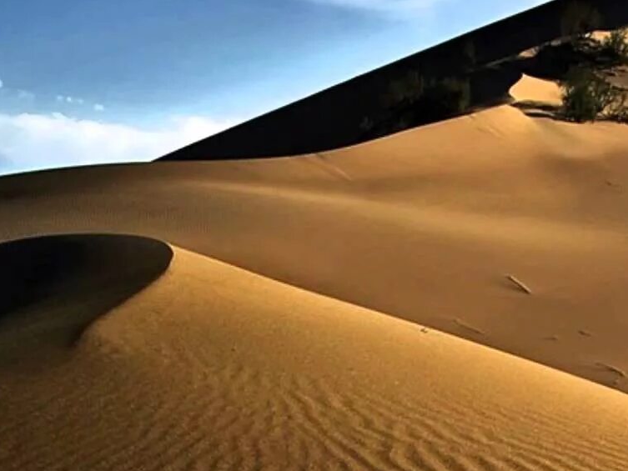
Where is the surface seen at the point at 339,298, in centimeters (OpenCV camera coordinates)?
(35, 84, 1335)

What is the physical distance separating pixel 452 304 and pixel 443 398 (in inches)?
271

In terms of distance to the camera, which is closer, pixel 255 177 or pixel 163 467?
pixel 163 467

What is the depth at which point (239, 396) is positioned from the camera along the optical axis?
20.6 feet

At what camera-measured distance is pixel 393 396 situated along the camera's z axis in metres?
6.52

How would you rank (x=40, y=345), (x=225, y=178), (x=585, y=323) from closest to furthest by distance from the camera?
(x=40, y=345) → (x=585, y=323) → (x=225, y=178)

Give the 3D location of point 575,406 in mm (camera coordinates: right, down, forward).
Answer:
(1826, 1194, 6879)

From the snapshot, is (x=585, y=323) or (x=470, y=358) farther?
(x=585, y=323)

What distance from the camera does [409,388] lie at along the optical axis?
22.3 ft

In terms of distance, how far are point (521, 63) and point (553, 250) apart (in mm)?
25946

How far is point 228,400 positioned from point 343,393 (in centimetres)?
81

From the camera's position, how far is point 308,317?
916cm

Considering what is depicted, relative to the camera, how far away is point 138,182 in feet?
69.0

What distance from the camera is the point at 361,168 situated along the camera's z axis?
2222 centimetres

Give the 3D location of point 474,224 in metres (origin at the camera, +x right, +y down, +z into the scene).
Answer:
(2.85, -0.19, 17.71)

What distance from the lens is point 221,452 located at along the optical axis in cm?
519

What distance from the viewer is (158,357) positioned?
707 cm

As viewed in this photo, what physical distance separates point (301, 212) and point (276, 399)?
1158cm

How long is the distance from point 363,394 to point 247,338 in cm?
166

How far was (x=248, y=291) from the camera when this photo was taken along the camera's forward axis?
32.7ft

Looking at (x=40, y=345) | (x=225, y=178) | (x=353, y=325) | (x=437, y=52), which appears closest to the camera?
(x=40, y=345)

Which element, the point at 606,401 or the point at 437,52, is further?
the point at 437,52

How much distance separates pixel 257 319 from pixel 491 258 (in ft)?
24.6
